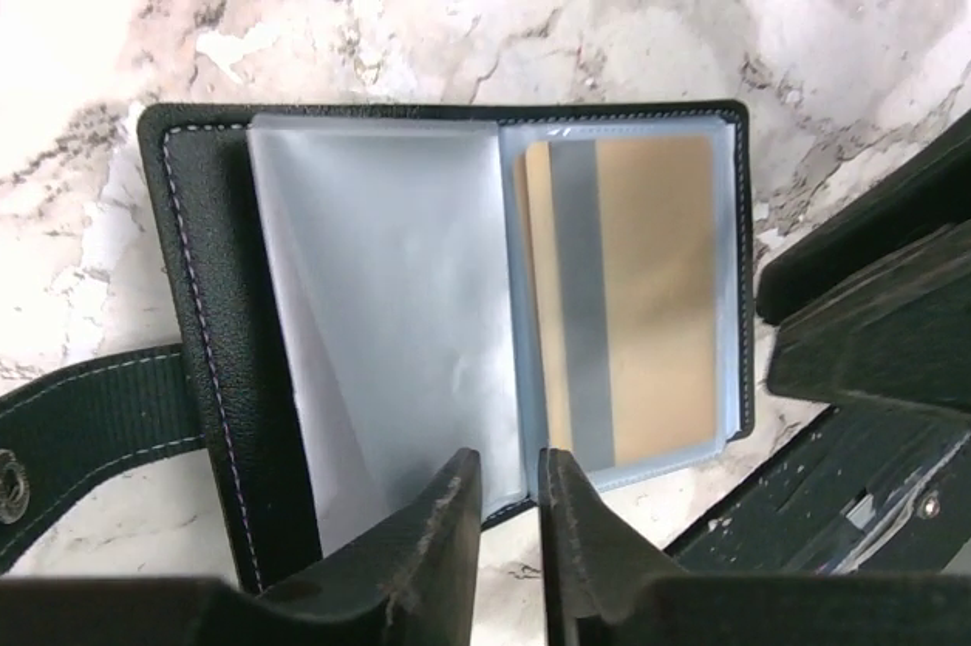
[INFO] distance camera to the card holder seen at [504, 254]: 16 centimeters
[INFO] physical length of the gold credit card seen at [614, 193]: 8 centimeters
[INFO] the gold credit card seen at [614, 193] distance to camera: 17 centimeters
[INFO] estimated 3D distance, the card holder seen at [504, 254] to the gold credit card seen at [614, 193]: 3 centimeters
